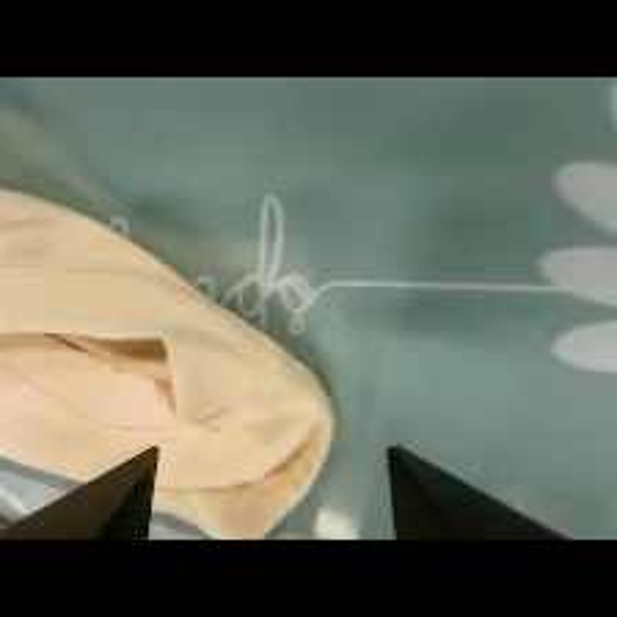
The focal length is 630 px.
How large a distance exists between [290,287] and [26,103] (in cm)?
11.5

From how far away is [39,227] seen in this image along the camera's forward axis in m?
0.234

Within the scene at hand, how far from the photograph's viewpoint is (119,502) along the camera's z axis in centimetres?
15.5

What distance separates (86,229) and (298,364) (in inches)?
3.61

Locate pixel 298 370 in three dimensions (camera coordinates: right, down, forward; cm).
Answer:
(1.1, 1.0, 21.8)

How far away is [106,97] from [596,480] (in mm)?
189

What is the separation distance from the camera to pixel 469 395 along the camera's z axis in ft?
0.616

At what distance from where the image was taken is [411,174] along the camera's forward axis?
0.162 metres

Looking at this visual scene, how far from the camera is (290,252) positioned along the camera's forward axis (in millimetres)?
196

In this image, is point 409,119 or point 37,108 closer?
point 409,119

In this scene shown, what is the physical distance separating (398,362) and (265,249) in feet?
0.180

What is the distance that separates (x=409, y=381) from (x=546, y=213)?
0.224 feet

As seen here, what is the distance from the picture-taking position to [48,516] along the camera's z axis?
14.1 centimetres

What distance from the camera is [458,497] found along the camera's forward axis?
0.511ft

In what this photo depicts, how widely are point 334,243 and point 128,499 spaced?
9.2 centimetres

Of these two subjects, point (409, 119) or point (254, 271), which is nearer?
point (409, 119)

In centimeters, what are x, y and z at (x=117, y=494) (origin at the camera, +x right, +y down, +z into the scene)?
(-3.7, 3.8, 15.6)

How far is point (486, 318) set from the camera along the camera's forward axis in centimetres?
17.3

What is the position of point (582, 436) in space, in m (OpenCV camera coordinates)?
(0.087, 0.026, 0.176)

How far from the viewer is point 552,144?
142 mm

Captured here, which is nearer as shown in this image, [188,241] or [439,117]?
[439,117]
